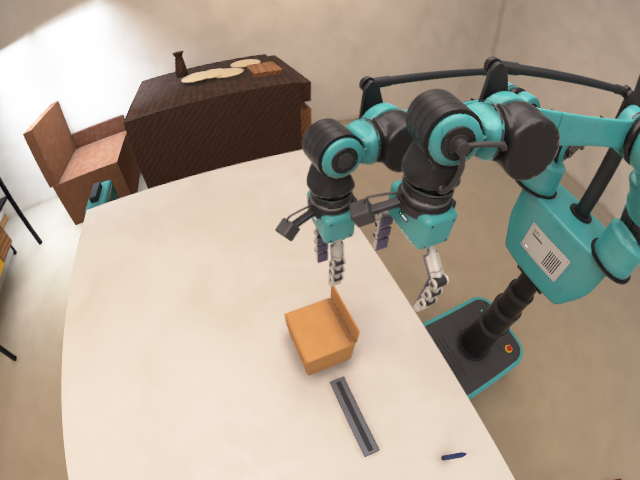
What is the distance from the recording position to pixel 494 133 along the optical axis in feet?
0.839

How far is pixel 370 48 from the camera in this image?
2937mm

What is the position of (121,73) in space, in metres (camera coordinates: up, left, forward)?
(1.564, 1.865, 2.135)

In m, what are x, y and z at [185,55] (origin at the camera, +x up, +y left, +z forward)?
(1.735, 1.265, 2.306)

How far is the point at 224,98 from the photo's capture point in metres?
1.746

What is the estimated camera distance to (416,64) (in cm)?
326.8

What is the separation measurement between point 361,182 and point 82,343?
2.368m

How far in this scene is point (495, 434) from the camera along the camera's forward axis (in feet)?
4.003

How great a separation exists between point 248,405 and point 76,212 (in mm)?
2624

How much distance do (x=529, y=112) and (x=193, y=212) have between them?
1.292 m

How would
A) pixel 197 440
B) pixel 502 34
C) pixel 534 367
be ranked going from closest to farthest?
pixel 197 440 → pixel 534 367 → pixel 502 34

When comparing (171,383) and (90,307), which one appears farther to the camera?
(90,307)

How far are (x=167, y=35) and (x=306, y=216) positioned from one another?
9.229 ft

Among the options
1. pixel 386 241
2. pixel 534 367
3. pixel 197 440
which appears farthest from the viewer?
pixel 534 367

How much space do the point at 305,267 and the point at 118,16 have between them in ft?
9.091

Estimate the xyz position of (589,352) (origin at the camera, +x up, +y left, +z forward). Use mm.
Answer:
(-803, -1923, 1463)

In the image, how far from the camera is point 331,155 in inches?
14.22

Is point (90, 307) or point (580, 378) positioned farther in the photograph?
point (580, 378)

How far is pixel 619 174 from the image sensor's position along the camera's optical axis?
227.0 cm

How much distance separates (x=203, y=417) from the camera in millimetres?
709

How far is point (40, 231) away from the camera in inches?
87.21

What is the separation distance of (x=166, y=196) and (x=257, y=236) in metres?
0.573

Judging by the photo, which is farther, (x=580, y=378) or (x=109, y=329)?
(x=580, y=378)
